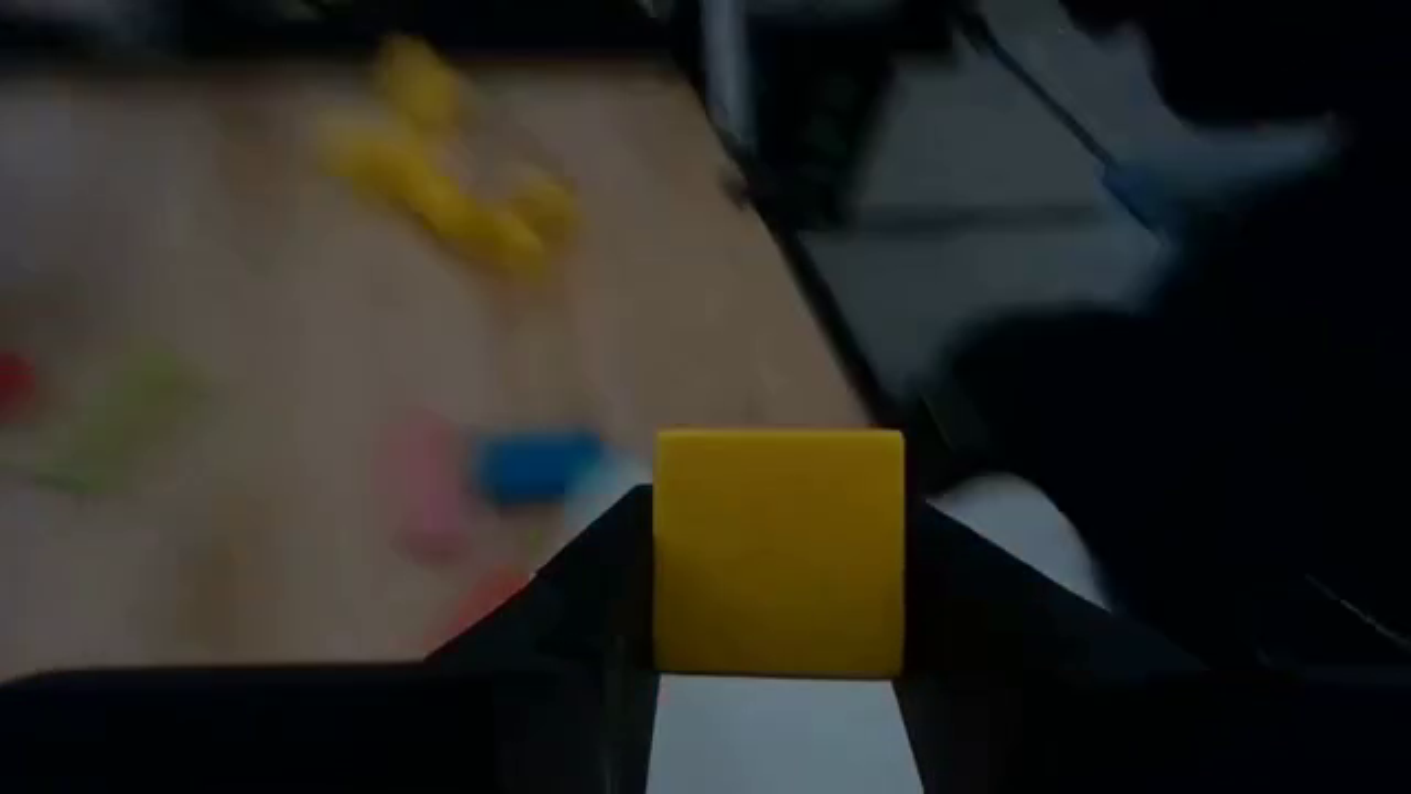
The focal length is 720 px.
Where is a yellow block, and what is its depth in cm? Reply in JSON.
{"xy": [777, 548], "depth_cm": 8.6}
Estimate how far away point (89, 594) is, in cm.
28.4
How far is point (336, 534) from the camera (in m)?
0.32
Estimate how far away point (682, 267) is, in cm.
45.4
